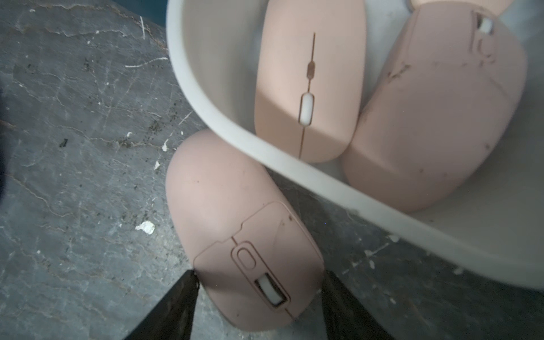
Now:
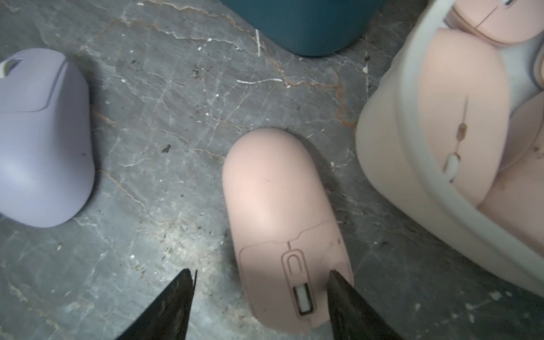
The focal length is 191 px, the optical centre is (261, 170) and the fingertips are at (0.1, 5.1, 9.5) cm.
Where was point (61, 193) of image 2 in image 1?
out of view
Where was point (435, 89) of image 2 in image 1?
[285, 34]
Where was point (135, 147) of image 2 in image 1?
[35, 146]
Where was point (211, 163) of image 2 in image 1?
[106, 150]
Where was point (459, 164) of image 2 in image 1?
[313, 103]
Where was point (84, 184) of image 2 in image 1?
out of view
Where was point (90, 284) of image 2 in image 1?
[2, 284]
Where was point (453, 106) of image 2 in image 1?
[302, 46]
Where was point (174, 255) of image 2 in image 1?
[76, 244]
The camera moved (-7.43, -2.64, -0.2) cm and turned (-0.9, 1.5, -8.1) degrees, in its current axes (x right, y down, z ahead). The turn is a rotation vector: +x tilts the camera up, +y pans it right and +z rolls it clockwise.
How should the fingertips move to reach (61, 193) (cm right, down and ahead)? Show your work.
Match in image 1: out of view, so can't triangulate
Estimated depth ≈ 11.8 cm
Right of the camera = (x - centre x) × depth / focal length = (61 - 261) × 11.8 / 191 = -12.4 cm
Down from the camera = (y - centre y) × depth / focal length = (193 - 170) × 11.8 / 191 = 1.4 cm
From the fingertips = (right, down, depth) - fingertips = (-12.4, 1.4, 11.8) - (0.1, 5.1, 9.5) = (-12.5, -3.7, 2.3) cm
If I closed now, would that point be between the fingertips? no
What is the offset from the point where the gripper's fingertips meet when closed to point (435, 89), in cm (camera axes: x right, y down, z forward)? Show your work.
Match in image 1: (285, 34)
Lens distortion: small
Corrected for the turn = (285, 34) rotated by (0.9, -1.5, 8.1) degrees = (299, 34)
Parallax in x = 299 - 435 = -136 px
Pixels from centre = 299 - 261 = 38 px
Depth = (focal length × move right - pixels from centre × move ahead) / parallax = (191 × (-7.43) - 38 × (-0.2)) / (-136) = (-1419.13 - (-7.6)) / (-136) = -1411.53 / (-136) = 10.4 cm
Right of the camera ≈ 9.5 cm
Down from the camera ≈ -4.1 cm
From the fingertips = (right, down, depth) - fingertips = (9.5, -4.1, 10.4) - (0.1, 5.1, 9.5) = (9.4, -9.2, 0.9) cm
If I closed now, would that point be between the fingertips? no
